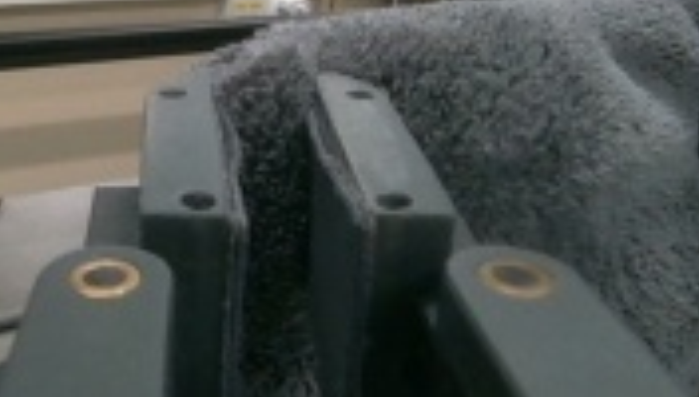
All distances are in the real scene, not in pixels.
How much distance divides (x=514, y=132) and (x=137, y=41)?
1.029 metres

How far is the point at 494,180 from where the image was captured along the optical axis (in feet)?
0.463

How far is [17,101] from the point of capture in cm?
137.8

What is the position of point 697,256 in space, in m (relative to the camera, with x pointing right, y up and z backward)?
(0.064, -0.010, -0.182)

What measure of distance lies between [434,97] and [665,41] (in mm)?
66

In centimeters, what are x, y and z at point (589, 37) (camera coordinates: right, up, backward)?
(4.2, 3.0, -16.5)

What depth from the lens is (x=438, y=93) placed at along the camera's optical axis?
0.129 meters

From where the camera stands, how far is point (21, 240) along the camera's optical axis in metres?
1.921

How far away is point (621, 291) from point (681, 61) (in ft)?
0.146

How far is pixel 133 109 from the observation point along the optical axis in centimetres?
154.1

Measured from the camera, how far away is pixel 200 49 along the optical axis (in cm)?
117.3

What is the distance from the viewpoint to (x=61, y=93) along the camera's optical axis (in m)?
1.427

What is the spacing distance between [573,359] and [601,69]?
0.384 feet

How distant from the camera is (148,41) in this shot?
111.8cm

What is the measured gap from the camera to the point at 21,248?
1887 mm

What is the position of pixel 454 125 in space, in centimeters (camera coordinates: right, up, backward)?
(1.5, 1.1, -13.2)
